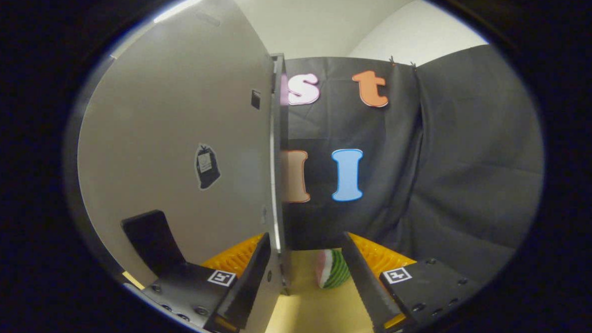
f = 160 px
Is it the spot at x=450, y=184 or the spot at x=253, y=110 that's farther from the camera?
1. the spot at x=253, y=110
2. the spot at x=450, y=184

2. the spot at x=450, y=184

